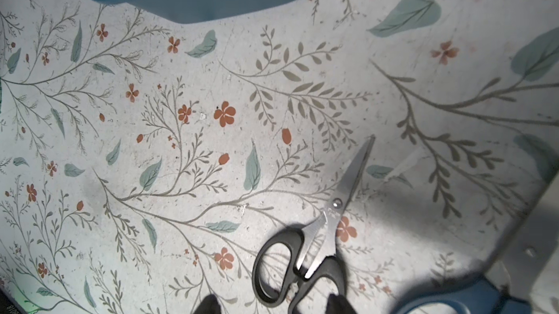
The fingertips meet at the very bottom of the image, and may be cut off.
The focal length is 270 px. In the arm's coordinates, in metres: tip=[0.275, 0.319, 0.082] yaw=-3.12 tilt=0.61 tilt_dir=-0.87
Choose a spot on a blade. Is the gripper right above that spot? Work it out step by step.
Blade: pixel (530, 246)
Spot straight below the gripper: (324, 249)
Gap right in the picture ~ 0.093 m
Gap up in the picture ~ 0.014 m
Picture right, in the arm's axes = (cos(yaw), sin(yaw)) = (cos(-3.12), sin(-3.12)) = (-1.000, -0.022)
Picture up, in the arm's axes = (-sin(yaw), cos(yaw)) = (0.022, -1.000)
Move = gap right * picture right + gap up * picture up = 0.093 * (-1.000, -0.022) + 0.014 * (0.022, -1.000) = (-0.093, -0.016) m
New position = tip + move = (0.275, 0.319) + (-0.093, -0.016) = (0.182, 0.303) m
Length of the move = sqrt((-0.093)**2 + (-0.016)**2) = 0.094 m
Lined up (within 0.02 m)? 0.094 >= 0.02, so no
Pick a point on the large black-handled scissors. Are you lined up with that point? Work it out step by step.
Large black-handled scissors: pixel (324, 266)
Spot straight below the gripper: (324, 249)
Gap right in the picture ~ 0.001 m
Gap up in the picture ~ -0.009 m
Picture right, in the arm's axes = (cos(yaw), sin(yaw)) = (cos(-3.12), sin(-3.12)) = (-1.000, -0.022)
Picture up, in the arm's axes = (-sin(yaw), cos(yaw)) = (0.022, -1.000)
Move = gap right * picture right + gap up * picture up = 0.001 * (-1.000, -0.022) + (-0.009) * (0.022, -1.000) = (-0.001, 0.009) m
New position = tip + move = (0.275, 0.319) + (-0.001, 0.009) = (0.274, 0.328) m
Length of the move = sqrt((-0.001)**2 + 0.009**2) = 0.009 m
Lined up (within 0.02 m)? 0.009 < 0.02, so yes
